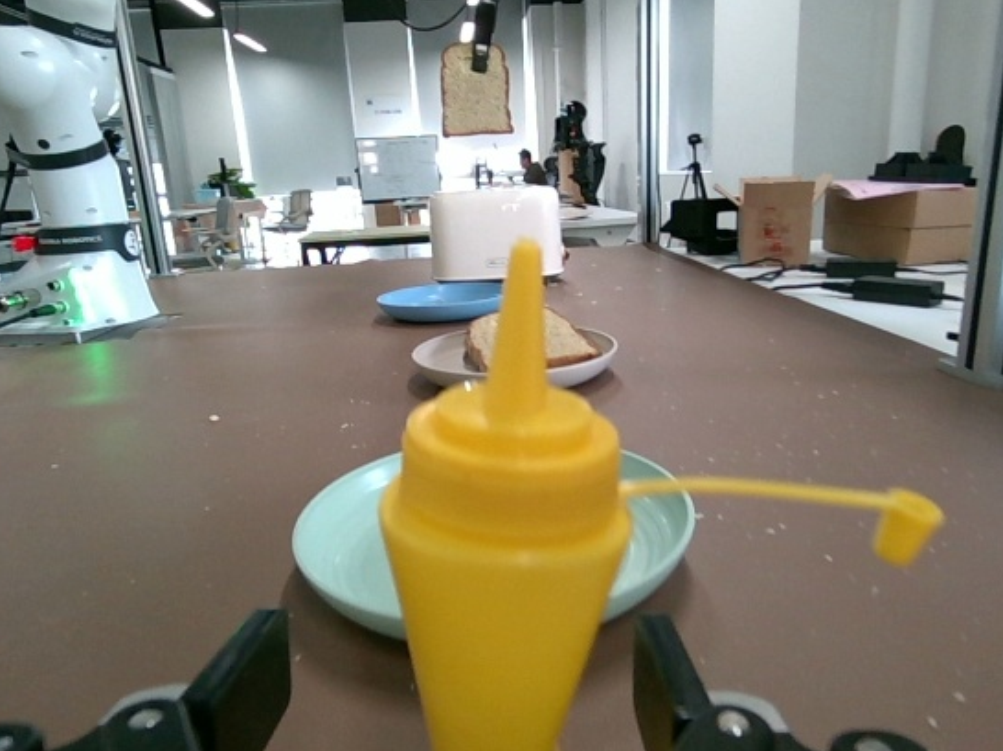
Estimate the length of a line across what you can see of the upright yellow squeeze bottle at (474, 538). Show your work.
Actual span ≈ 4.2 cm
Edges: (388, 551), (628, 516)
Apparent span = sqrt((628 - 388)^2 + (551 - 516)^2) = 243 px
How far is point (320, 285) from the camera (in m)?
1.37
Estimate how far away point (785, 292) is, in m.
1.09
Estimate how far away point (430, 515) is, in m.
0.11
